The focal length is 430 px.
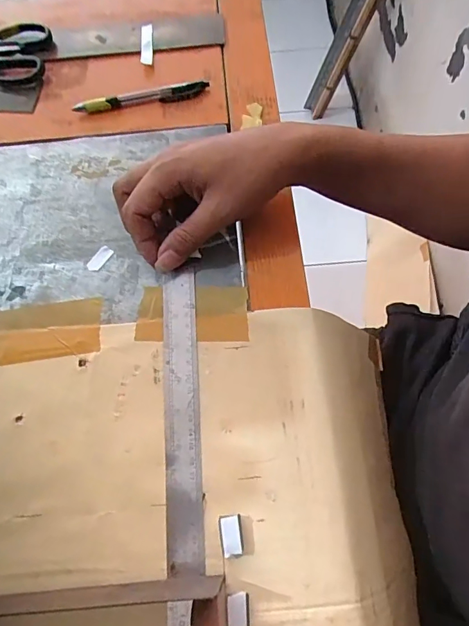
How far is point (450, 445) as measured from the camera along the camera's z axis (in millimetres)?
307

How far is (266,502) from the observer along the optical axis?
0.290 m

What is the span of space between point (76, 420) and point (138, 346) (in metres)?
0.070

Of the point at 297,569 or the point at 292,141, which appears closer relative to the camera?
the point at 297,569

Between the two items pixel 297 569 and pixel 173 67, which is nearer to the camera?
pixel 297 569

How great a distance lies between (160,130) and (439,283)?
2.450ft

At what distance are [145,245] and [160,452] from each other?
0.519 ft

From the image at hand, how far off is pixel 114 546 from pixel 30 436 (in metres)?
0.099

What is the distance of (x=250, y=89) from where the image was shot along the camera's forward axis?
0.431 m

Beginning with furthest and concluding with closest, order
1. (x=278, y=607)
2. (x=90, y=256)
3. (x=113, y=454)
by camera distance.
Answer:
(x=90, y=256)
(x=113, y=454)
(x=278, y=607)

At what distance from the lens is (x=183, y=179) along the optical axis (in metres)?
0.314

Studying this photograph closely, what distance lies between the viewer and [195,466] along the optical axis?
0.985 feet

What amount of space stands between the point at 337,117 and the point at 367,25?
0.380m

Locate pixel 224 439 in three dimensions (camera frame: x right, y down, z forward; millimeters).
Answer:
(-7, 91, 307)

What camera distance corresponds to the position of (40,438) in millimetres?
312

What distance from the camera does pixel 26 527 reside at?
0.954 ft

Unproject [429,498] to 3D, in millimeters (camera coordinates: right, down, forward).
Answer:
(158, 150, 346)

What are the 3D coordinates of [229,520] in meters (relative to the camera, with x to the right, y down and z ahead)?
(-0.003, 0.136, 0.280)

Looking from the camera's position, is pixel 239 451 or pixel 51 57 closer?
pixel 239 451

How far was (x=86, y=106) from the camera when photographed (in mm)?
422

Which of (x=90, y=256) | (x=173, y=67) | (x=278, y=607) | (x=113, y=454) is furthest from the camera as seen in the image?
(x=173, y=67)

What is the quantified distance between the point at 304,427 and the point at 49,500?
0.610 feet

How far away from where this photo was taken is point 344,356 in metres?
0.363
